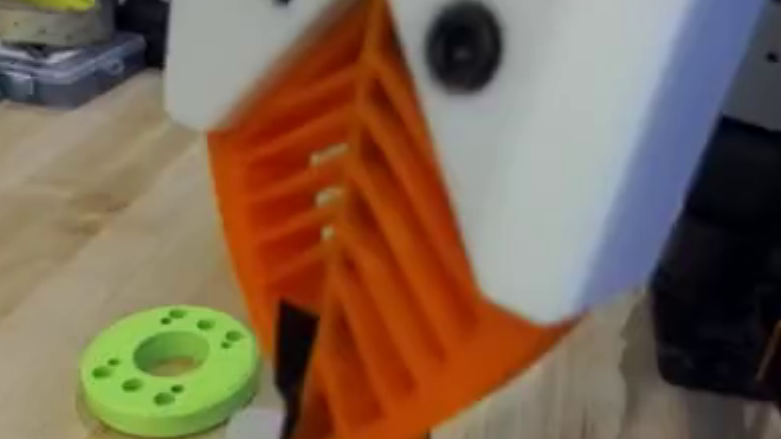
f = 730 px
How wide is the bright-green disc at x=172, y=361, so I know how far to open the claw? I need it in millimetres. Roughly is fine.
87 mm
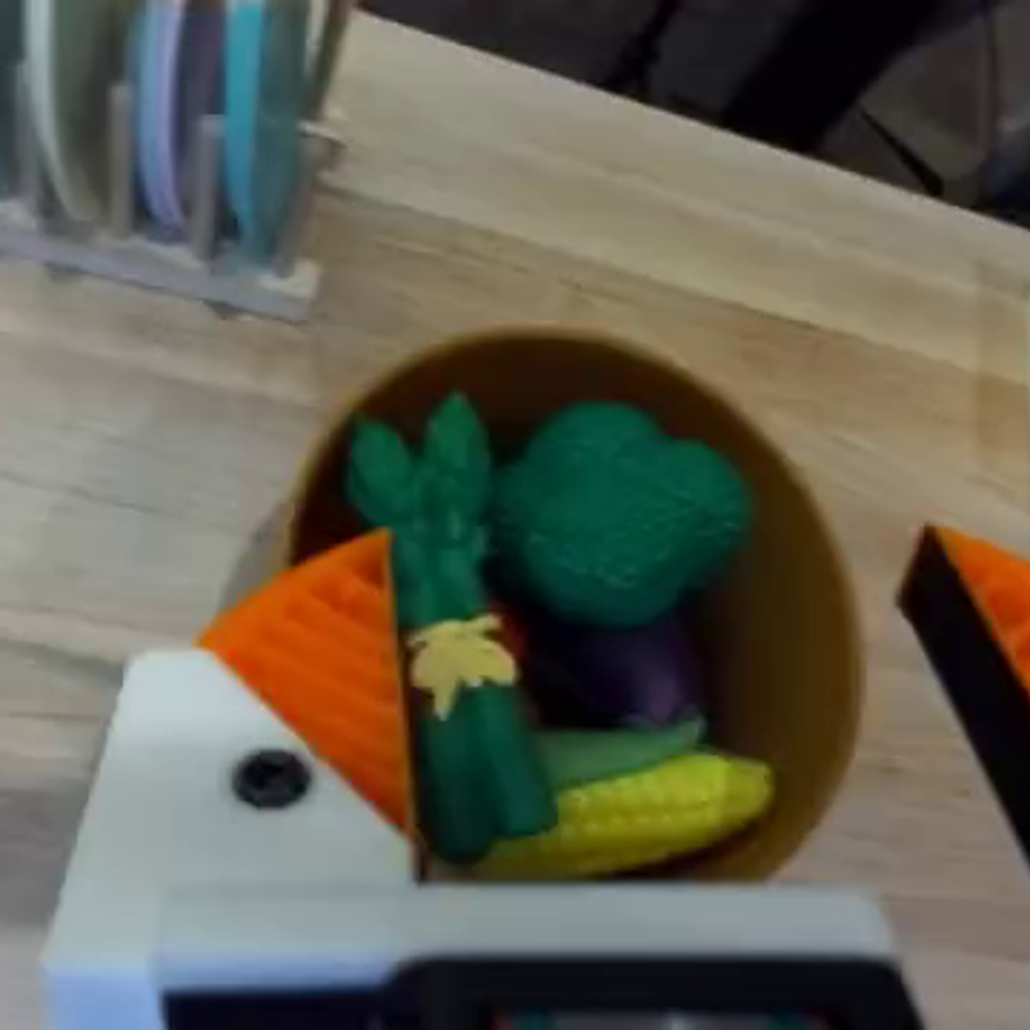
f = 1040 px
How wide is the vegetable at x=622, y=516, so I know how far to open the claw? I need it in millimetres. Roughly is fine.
51 mm
